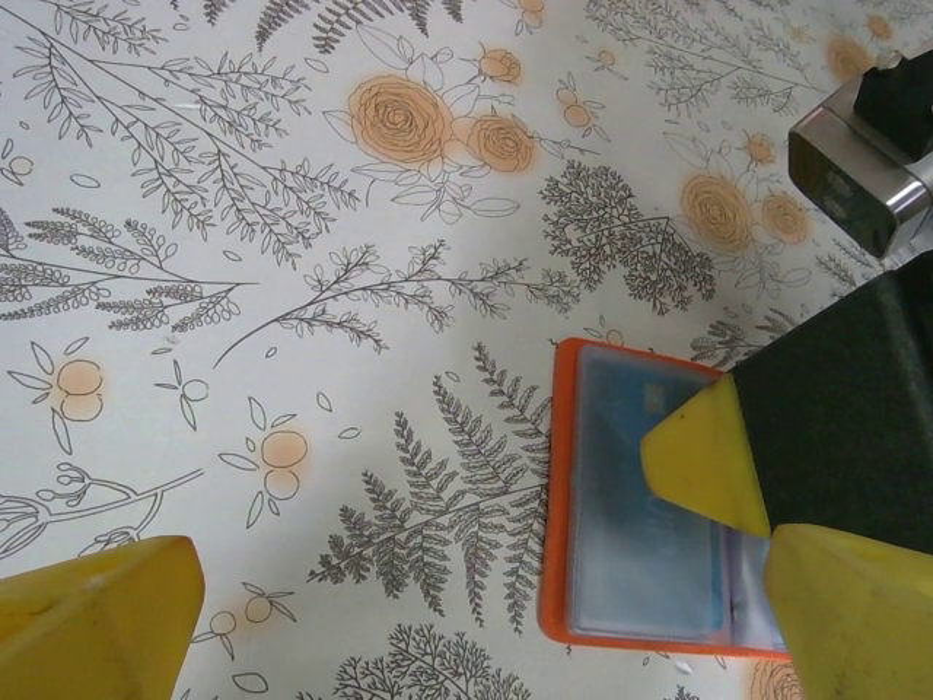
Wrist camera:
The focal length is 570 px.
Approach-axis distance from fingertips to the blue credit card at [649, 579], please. 6.3 centimetres
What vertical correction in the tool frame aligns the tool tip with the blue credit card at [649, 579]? down by 7.5 centimetres
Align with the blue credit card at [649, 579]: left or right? right
